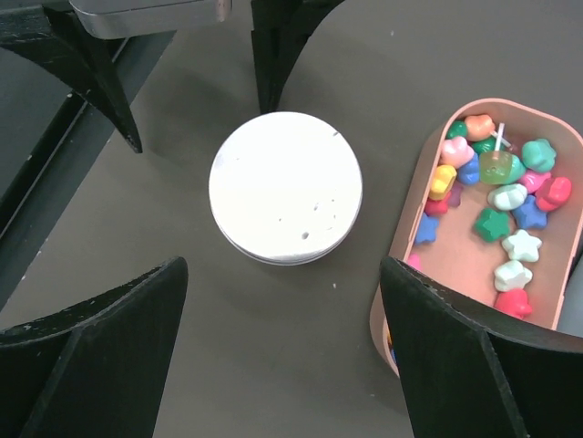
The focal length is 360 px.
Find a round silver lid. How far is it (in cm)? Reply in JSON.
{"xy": [286, 178], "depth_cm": 19.0}
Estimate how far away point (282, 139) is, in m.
0.192
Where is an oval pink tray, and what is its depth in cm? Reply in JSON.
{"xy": [460, 260], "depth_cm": 25.1}
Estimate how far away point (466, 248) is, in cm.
25.2
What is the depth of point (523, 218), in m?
0.243
